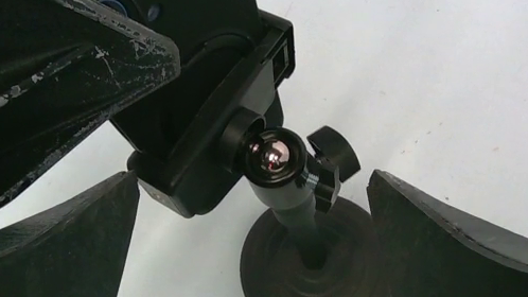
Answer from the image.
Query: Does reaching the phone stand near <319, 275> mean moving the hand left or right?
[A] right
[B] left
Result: [A]
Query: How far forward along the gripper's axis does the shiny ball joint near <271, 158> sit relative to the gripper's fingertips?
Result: 1.6 cm
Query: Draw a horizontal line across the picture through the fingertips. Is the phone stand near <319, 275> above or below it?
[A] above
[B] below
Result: [B]
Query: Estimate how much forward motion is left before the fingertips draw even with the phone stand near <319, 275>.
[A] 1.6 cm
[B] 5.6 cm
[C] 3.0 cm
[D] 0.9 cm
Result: [C]
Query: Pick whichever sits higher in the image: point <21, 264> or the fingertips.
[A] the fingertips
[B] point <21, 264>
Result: [A]
